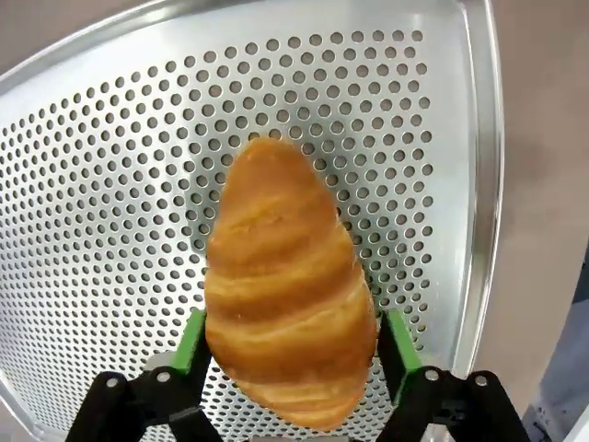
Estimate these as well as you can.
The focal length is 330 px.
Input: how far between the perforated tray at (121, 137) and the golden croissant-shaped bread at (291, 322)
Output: 4.1 in.
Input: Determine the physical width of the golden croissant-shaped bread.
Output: 2.2 in.
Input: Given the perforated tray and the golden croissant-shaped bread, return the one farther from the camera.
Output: The perforated tray.
